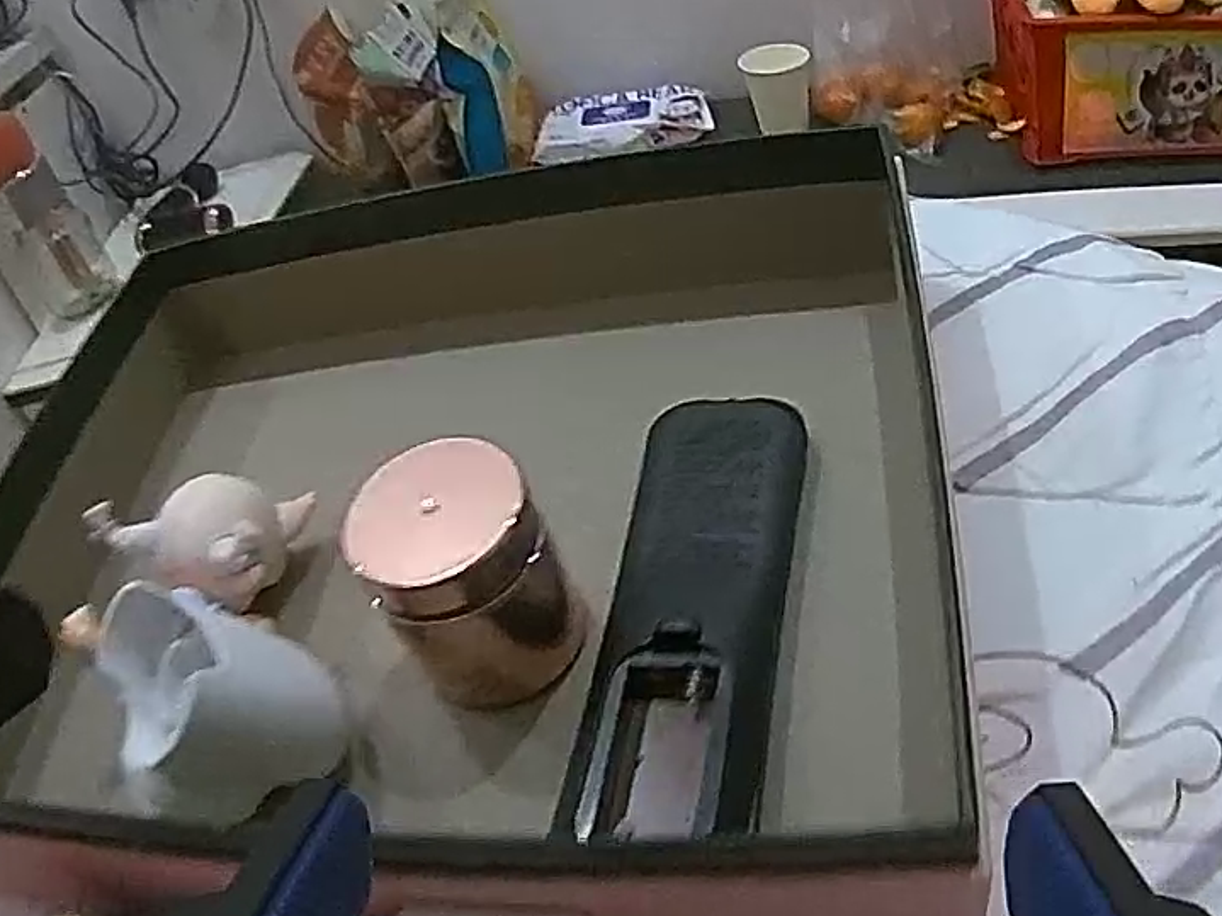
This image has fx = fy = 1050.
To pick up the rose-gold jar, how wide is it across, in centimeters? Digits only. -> 3.9
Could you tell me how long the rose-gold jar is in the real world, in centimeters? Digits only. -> 6.3
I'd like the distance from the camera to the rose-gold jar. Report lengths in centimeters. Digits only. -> 21.7
